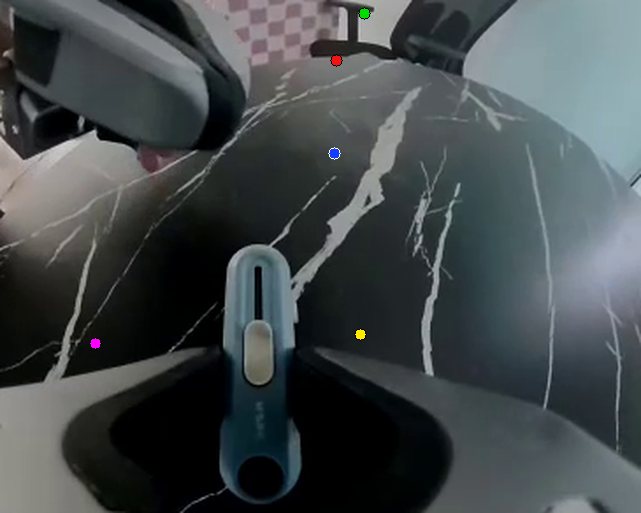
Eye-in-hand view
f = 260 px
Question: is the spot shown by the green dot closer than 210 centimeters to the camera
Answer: Yes.

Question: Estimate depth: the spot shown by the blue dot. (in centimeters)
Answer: About 19.5 centimeters.

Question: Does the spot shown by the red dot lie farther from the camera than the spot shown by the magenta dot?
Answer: Yes.

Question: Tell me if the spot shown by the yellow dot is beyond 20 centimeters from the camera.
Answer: No.

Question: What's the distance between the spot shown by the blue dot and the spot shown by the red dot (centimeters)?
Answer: Looks like 20.4 centimeters.

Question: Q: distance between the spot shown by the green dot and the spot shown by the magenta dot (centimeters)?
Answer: I'd say 207.3 centimeters.

